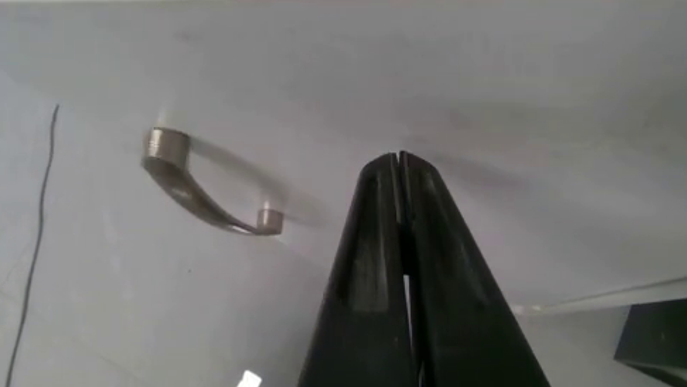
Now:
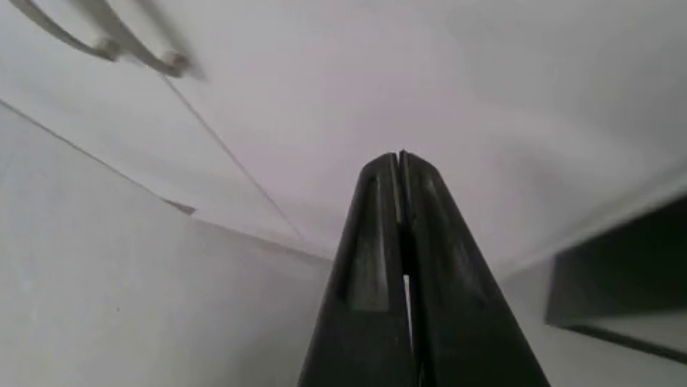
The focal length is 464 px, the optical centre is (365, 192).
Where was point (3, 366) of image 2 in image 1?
[88, 302]
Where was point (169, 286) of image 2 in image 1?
[242, 254]
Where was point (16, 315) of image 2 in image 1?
[103, 257]
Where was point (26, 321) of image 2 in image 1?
[111, 264]
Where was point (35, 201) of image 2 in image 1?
[132, 154]
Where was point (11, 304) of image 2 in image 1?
[101, 246]
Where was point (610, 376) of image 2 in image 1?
out of view
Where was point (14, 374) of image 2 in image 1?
[96, 311]
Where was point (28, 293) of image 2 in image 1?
[116, 239]
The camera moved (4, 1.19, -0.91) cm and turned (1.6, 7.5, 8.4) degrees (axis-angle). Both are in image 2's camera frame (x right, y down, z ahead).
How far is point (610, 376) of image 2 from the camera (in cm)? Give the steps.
In image 1: out of view, so can't triangulate
Depth ≈ 86.9 cm
